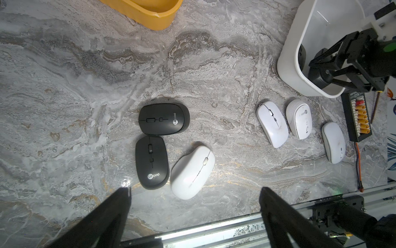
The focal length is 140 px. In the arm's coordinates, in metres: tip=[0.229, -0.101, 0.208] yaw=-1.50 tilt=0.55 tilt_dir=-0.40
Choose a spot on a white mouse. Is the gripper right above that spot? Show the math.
White mouse: pixel (193, 171)
Going straight down, the gripper lands at: (169, 145)
Error right in the image ≈ 0.041 m
Error up in the image ≈ -0.044 m
Image right, in the arm's axes = (cos(yaw), sin(yaw)) = (cos(-1.50), sin(-1.50)) = (0.071, -0.997)
Image up, in the arm's axes = (-sin(yaw), cos(yaw)) = (0.997, 0.071)
Move = error right × image right + error up × image up = 0.041 × (0.071, -0.997) + (-0.044) × (0.997, 0.071) = (-0.041, -0.044) m
New position = tip + move = (0.229, -0.101) + (-0.041, -0.044) = (0.188, -0.145) m
Distance to move = √((-0.041)² + (-0.044)²) = 0.060 m
Lined up (within 0.02 m)? 0.060 ≥ 0.02, so no
